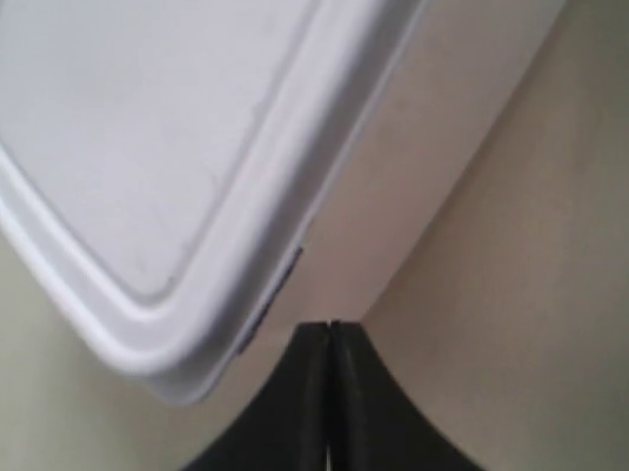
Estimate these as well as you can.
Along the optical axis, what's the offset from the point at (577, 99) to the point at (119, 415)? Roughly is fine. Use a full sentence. Behind the point at (577, 99), at a greater camera distance, sits the point at (119, 415), by 0.09 m.
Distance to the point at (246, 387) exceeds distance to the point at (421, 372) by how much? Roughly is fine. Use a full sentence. The extra depth of the point at (246, 387) over the point at (421, 372) is 0.03 m.
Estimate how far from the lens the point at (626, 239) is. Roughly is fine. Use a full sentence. The camera is separated from the point at (626, 239) by 0.12 m.
